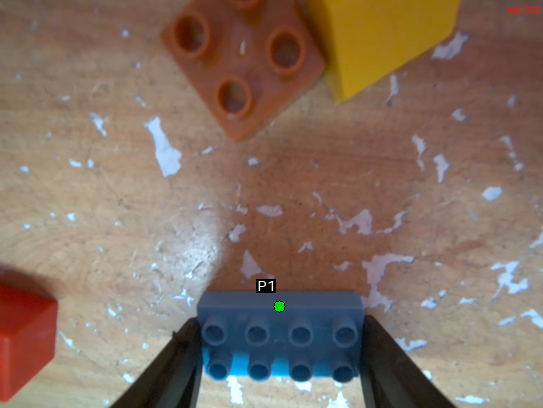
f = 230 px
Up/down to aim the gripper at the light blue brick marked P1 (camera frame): Up.
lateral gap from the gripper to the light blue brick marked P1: Left 0.1cm.
